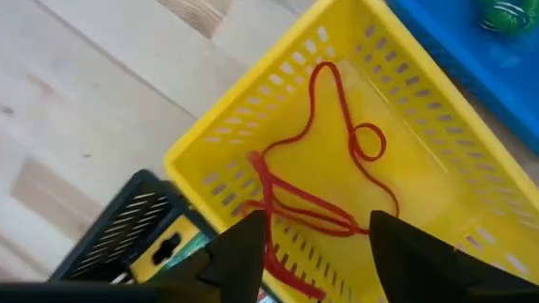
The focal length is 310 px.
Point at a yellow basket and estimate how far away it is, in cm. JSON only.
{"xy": [223, 140], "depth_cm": 15.8}
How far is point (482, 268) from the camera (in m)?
0.06
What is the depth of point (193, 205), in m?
0.15
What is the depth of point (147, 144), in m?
0.20
